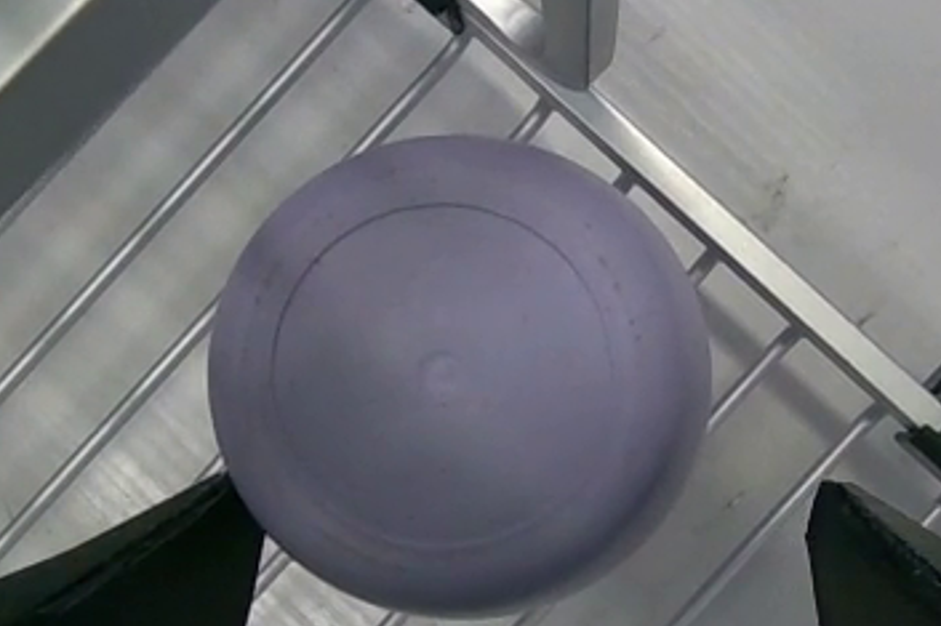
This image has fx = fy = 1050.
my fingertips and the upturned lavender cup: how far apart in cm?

Distance from the fingertips to the upturned lavender cup: 4.2 cm.

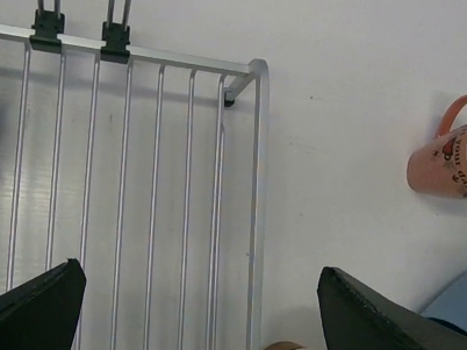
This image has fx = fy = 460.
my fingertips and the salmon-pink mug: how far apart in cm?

Distance from the fingertips to the salmon-pink mug: 31.5 cm.

